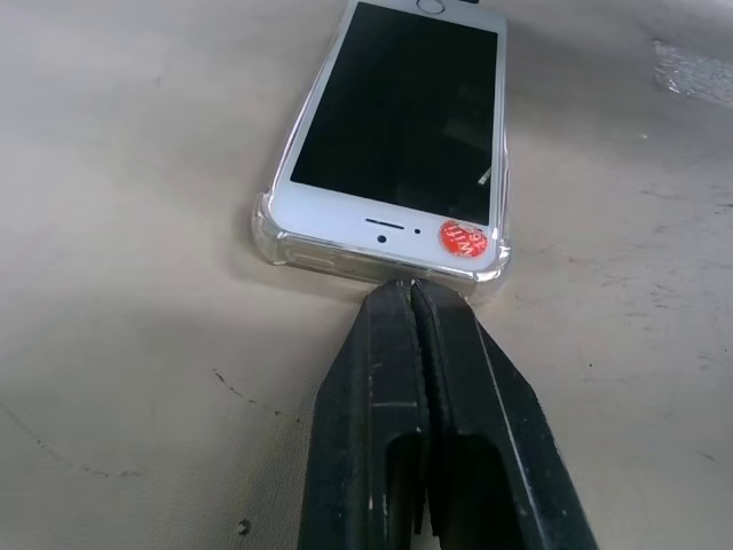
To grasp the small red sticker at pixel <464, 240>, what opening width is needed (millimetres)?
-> 11 mm
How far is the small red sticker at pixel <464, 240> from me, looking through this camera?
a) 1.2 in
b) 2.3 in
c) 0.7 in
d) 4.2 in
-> d) 4.2 in
